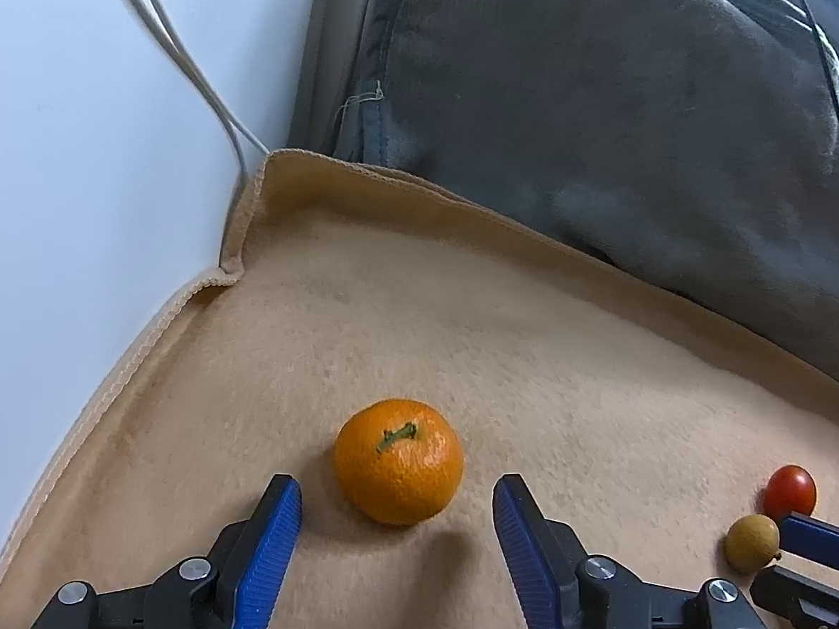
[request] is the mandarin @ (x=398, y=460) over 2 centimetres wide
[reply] yes
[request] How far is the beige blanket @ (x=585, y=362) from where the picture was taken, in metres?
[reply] The camera is 0.18 metres from the beige blanket @ (x=585, y=362).
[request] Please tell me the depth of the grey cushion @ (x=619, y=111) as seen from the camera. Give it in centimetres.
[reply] Approximately 17 centimetres.
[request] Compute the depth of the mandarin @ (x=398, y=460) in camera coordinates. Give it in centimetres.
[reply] It's roughly 11 centimetres from the lens.
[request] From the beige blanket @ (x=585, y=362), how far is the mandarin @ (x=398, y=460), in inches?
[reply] Roughly 5 inches in a straight line.
